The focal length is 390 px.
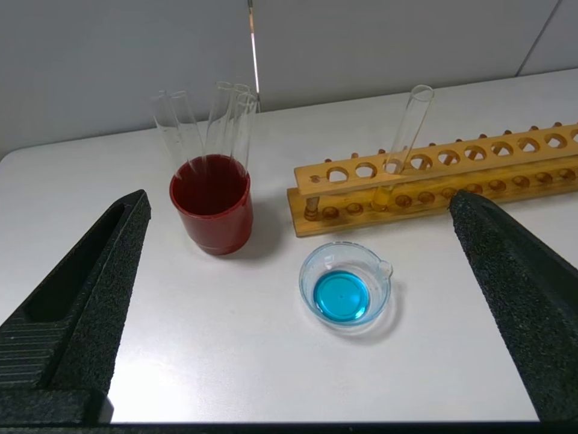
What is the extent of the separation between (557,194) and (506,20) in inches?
9.66

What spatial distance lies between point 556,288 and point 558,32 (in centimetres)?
64.3

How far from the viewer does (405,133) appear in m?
0.35

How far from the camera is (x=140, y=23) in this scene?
1.459 feet

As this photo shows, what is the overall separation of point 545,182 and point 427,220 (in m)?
0.15

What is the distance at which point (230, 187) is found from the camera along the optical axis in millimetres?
430

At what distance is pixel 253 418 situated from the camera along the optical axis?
356mm

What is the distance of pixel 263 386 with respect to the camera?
0.37 m

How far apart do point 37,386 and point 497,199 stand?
19.79 inches

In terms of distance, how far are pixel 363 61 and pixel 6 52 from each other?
45.2cm

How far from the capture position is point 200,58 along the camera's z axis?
49.8 cm

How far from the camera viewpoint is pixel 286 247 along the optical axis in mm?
456

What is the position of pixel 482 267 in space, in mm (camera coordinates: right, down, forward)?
(53, 14, 108)

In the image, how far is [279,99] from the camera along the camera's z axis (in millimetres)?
579

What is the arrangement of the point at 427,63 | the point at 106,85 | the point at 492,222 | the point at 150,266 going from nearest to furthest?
1. the point at 492,222
2. the point at 150,266
3. the point at 106,85
4. the point at 427,63

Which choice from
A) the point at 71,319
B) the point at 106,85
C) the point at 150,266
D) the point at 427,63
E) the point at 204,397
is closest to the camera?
the point at 71,319

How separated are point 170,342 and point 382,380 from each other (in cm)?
21.5

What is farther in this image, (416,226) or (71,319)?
(416,226)

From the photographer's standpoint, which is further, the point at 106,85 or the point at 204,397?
the point at 106,85

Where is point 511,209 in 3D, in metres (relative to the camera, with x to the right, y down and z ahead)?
(0.267, -0.009, 0.478)

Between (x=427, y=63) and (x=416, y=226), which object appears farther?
(x=427, y=63)

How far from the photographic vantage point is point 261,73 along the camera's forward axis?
537 mm

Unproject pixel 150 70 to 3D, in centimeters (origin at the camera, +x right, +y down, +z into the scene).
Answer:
(-18.1, -19.1, 49.6)
